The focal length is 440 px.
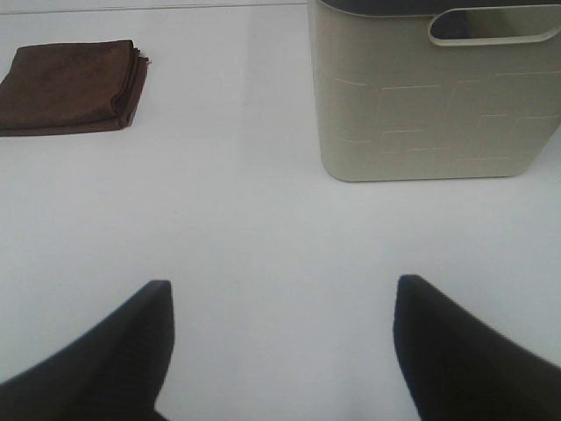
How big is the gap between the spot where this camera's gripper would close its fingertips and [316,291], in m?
0.26

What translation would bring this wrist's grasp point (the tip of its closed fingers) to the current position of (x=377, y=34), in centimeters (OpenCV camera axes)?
(6.8, -14.5, 19.0)

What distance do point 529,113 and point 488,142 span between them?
0.04m

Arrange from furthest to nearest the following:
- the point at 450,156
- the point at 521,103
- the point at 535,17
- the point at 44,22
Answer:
1. the point at 44,22
2. the point at 450,156
3. the point at 521,103
4. the point at 535,17

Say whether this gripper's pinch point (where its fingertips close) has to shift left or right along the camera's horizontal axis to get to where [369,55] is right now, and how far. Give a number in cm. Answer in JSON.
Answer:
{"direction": "right", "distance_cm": 6.5}

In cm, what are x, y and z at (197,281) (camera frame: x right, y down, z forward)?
(-7.3, 7.6, 38.8)

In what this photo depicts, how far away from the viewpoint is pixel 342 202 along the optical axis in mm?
438

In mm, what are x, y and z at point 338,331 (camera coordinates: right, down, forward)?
(47, 110, 355)

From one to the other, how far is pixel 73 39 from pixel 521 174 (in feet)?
2.00

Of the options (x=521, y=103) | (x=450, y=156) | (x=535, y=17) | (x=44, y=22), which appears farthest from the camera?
(x=44, y=22)

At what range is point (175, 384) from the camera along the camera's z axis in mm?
334

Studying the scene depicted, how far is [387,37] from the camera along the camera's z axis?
31.3 cm

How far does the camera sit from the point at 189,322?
36.5cm

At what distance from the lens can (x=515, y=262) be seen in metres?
0.39

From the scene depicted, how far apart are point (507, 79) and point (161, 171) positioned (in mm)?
337

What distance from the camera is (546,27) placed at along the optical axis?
32.5cm

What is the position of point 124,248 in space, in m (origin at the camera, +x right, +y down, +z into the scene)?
(-0.146, 0.050, 0.412)

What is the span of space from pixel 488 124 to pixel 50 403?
40.0 cm

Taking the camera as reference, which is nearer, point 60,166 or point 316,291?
point 316,291

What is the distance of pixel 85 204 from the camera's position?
0.45 m

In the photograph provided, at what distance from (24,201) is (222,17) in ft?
1.26

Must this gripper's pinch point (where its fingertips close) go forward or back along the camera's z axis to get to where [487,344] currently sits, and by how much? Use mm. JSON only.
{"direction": "back", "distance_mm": 37}

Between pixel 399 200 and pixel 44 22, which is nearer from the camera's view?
pixel 399 200

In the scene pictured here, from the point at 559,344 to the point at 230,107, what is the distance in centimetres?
40.4

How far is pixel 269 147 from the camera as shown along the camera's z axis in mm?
489

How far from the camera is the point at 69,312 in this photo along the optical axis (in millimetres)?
374

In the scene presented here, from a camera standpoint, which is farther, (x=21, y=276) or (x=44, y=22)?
(x=44, y=22)
